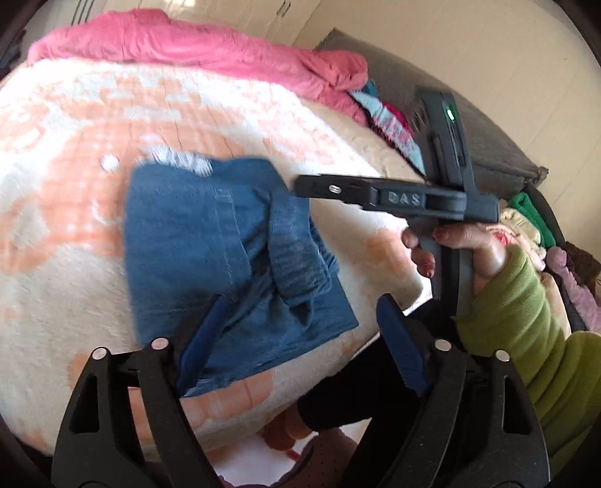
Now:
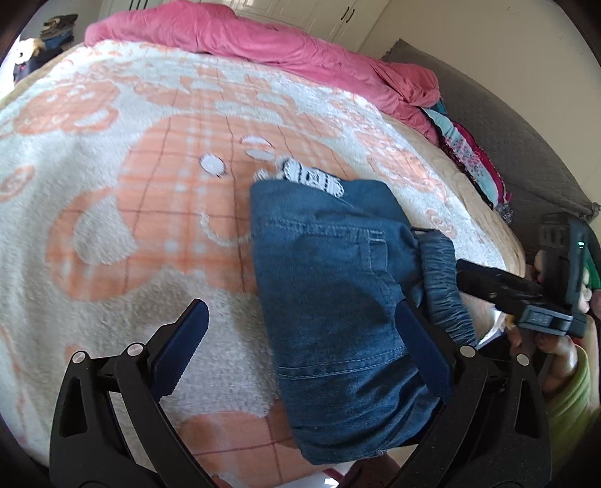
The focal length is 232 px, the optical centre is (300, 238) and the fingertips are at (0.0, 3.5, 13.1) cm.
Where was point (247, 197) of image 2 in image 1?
[127, 184]
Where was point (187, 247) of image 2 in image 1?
[81, 229]
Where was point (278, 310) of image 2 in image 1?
[138, 267]
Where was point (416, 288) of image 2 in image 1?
[260, 236]
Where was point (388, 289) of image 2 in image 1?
[227, 239]
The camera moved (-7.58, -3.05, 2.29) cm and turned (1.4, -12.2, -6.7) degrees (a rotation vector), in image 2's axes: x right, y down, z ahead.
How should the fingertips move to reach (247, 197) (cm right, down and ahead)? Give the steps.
Match in image 1: (127, 184)
Lens distortion: too large to triangulate
Estimated depth ≈ 19.5 cm
Right of the camera ≈ -4.6 cm
Down from the camera ≈ -3.6 cm
From the fingertips = (right, down, depth) - fingertips = (-4.6, -3.6, 19.5) - (0.0, 3.5, 13.1) = (-4.6, -7.1, 6.4) cm
Is that point where the fingertips would close? no
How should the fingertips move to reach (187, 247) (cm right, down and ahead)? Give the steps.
Match in image 1: (81, 229)
Lens distortion: too large to triangulate
Estimated depth ≈ 13.9 cm
Right of the camera ≈ -7.4 cm
Down from the camera ≈ 0.6 cm
From the fingertips = (right, down, depth) - fingertips = (-7.4, 0.6, 13.9) - (0.0, 3.5, 13.1) = (-7.4, -2.9, 0.8) cm
Is that point where the fingertips would close? no
